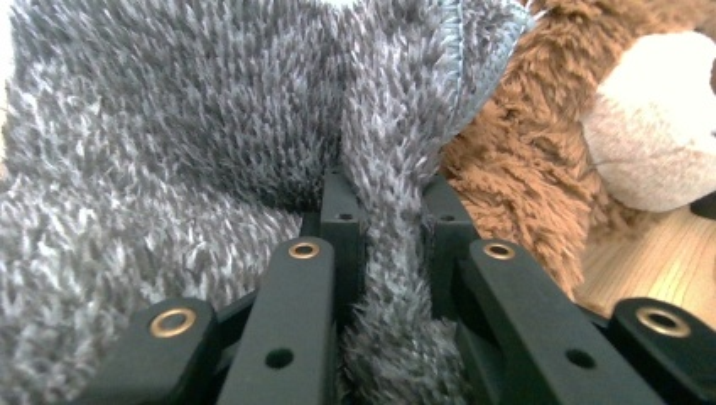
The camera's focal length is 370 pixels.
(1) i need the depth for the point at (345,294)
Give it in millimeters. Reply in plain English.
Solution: The point at (345,294) has a depth from the camera of 87mm.
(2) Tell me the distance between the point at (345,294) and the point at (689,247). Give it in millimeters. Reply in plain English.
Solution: The 3D distance between the point at (345,294) and the point at (689,247) comes to 238mm.
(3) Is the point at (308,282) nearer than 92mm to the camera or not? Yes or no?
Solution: yes
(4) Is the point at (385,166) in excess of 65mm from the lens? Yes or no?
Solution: yes
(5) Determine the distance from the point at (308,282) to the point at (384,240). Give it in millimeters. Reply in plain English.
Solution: The point at (384,240) lies at a distance from the point at (308,282) of about 27mm.
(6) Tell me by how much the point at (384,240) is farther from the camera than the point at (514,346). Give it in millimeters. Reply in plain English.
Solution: Taking the point at (514,346) as the reference, the point at (384,240) is farther away by 31mm.
